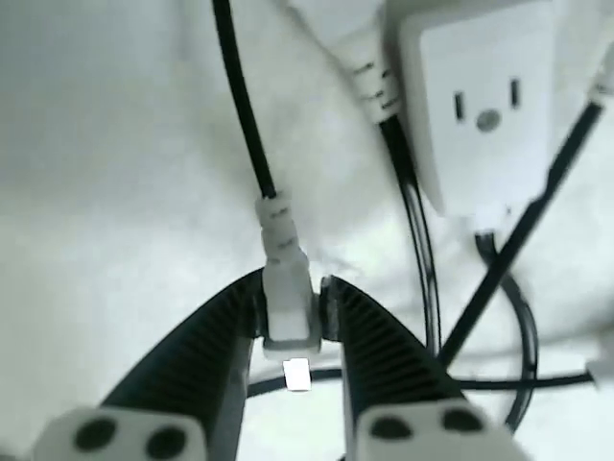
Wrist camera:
the outlet box at <479, 107> distance from lens (millimeters) = 97
lens-to-small white plug at <284, 269> distance (millimeters) = 116
camera range to pixel <106, 39> (millimeters) = 110
